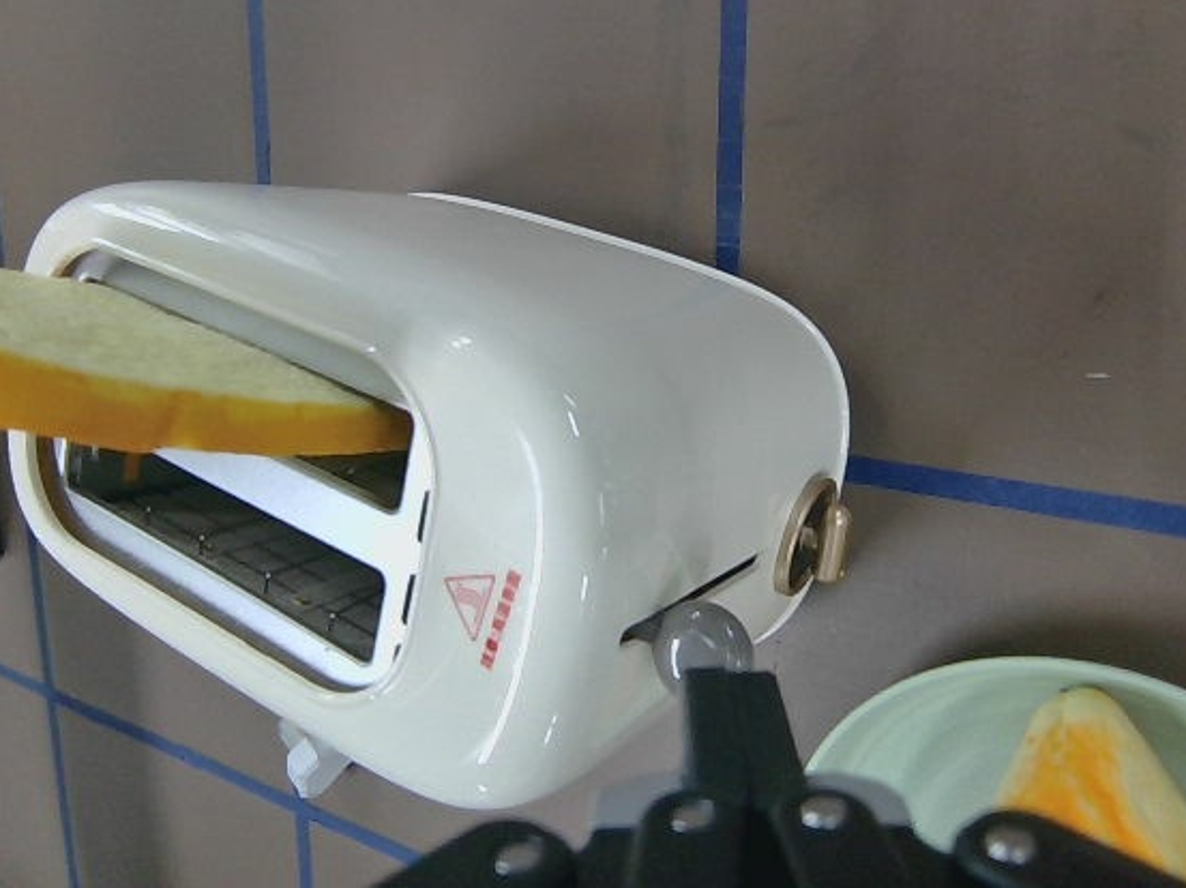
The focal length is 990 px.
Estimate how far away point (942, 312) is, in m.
0.325
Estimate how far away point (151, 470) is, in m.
0.321
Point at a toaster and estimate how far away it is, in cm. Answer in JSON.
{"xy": [440, 608], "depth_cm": 22.7}
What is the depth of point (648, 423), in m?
0.225
